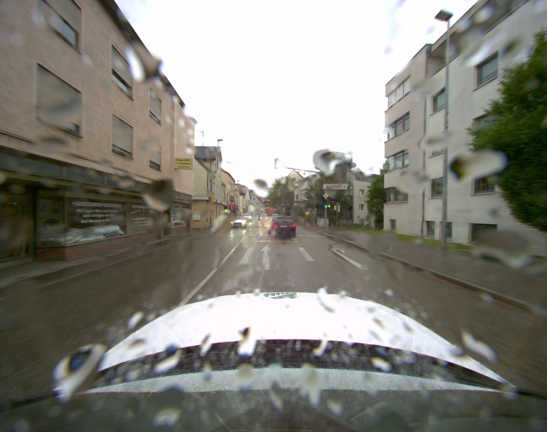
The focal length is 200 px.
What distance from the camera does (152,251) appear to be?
864 centimetres

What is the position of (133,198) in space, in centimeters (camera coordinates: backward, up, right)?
(-982, 78, -690)

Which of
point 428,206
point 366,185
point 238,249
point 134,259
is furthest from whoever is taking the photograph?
point 366,185

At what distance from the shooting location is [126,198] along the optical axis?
940cm

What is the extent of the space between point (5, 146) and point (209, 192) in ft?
64.3

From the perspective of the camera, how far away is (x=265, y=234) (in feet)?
52.4

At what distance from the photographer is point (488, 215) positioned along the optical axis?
10737 mm

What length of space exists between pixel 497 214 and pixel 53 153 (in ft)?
58.9

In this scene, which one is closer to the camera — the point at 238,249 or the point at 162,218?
the point at 238,249

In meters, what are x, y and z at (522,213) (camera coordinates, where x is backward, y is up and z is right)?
(-6.69, 0.03, 8.01)

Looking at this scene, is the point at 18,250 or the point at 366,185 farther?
the point at 366,185

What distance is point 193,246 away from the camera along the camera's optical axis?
10.4 m

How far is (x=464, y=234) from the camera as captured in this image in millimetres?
11983

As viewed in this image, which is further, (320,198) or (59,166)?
(320,198)

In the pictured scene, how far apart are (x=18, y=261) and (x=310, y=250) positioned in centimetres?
939

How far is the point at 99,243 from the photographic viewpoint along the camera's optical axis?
7769 mm

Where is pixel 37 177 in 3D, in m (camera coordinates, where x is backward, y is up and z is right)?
(-4.98, 0.89, -5.84)

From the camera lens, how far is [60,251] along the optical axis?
6.44m

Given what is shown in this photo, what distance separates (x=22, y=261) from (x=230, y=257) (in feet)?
19.2

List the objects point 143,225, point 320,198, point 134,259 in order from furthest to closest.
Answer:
point 320,198 → point 143,225 → point 134,259

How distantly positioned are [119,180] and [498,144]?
1450 centimetres

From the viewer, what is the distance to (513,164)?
6.69 metres

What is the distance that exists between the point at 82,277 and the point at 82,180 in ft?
11.3
